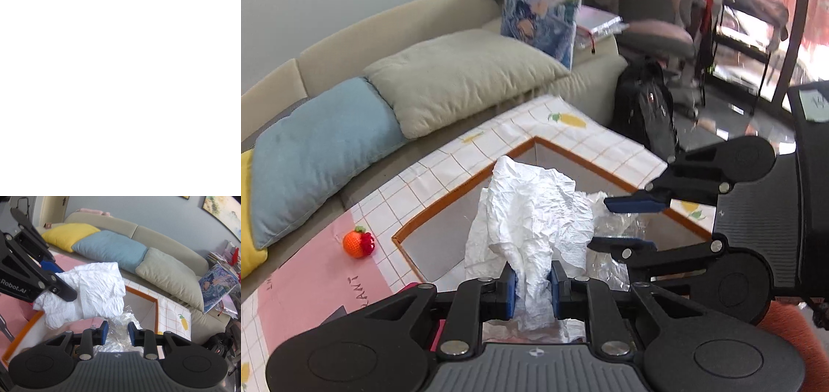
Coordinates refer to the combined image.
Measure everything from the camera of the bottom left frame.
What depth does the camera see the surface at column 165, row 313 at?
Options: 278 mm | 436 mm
436 mm
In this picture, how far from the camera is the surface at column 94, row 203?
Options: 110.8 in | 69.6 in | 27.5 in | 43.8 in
43.8 in
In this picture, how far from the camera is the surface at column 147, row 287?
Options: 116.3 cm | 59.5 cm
59.5 cm
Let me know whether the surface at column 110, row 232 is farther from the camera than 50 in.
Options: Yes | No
No
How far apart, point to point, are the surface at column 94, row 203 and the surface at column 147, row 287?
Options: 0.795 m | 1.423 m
1.423 m
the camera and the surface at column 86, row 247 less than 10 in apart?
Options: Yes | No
No
